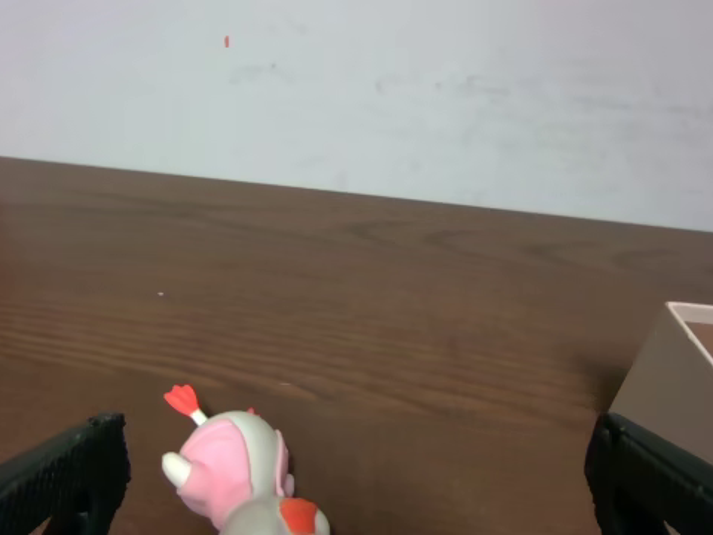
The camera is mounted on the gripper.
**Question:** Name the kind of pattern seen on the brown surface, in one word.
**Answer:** woodgrain

**Question:** Compute the depth of the spot at x=467, y=251 in camera coordinates.
**Answer:** About 50.9 cm.

**Question:** depth from camera for the toy located at x=236, y=474
**Answer:** About 21.9 cm.

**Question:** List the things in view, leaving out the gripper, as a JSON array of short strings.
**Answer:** ["pink, gray and red figurine", "light-colored open-topped container", "brown wooden surface", "white wall or panel"]

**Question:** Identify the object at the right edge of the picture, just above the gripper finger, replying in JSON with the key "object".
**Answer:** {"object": "light-colored open-topped container"}

**Question:** Distance from camera to the spot at x=437, y=253 minus distance to the spot at x=233, y=474: what is it?
**Answer:** About 28.2 cm.

